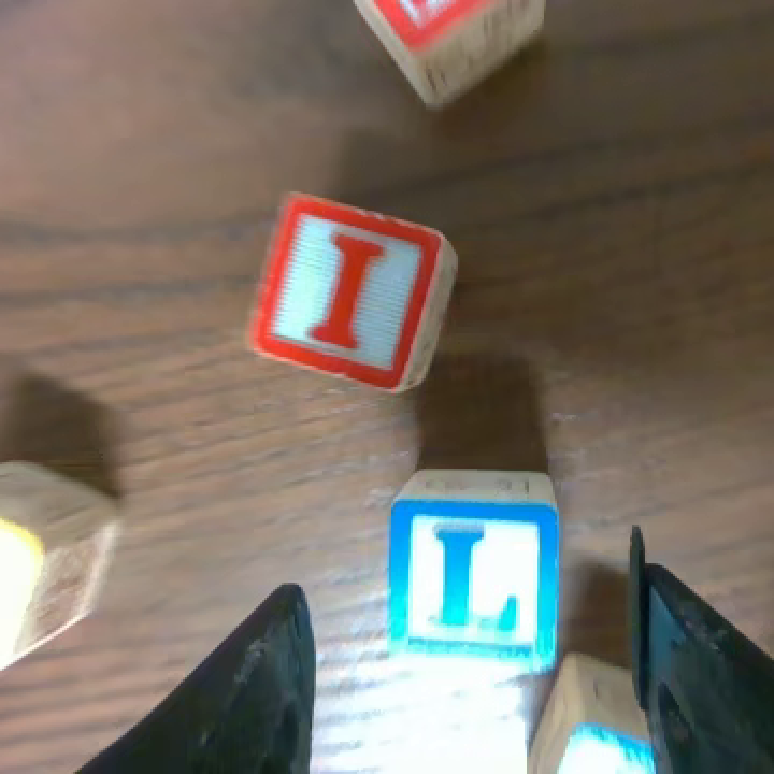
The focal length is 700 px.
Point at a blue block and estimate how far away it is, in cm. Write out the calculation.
Pixel: (471, 549)
Edge pixels: (389, 581), (557, 586)
Size in the image = √((557 - 389)² + (586 - 581)²) = 168 px
Physical size ≈ 3.0 cm
Distance from the camera = focal length · physical size / size in the image = 700 · 3.0 / 168 = 12.5 cm
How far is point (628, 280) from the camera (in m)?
0.150
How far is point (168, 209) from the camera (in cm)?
15.7
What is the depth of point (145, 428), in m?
0.160
